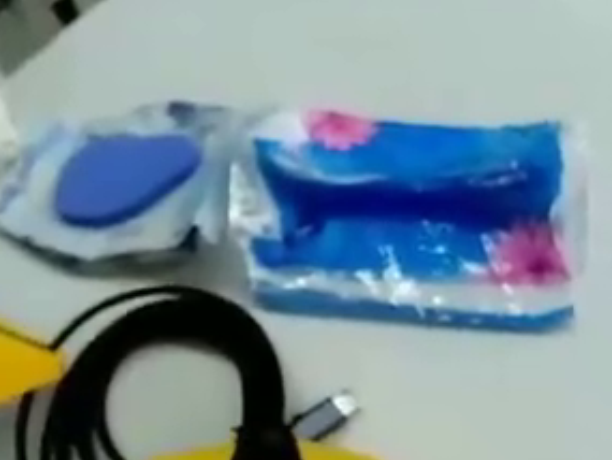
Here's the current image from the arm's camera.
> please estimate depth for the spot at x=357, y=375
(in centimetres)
The camera is 15cm from the spot at x=357, y=375.
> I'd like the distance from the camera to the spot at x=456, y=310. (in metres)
Estimated at 0.15m.
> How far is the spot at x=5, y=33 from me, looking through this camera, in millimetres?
3439mm.
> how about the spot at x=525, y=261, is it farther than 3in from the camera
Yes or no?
yes
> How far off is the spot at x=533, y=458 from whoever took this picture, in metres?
It's roughly 0.11m from the lens.
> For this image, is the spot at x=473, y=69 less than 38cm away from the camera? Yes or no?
yes
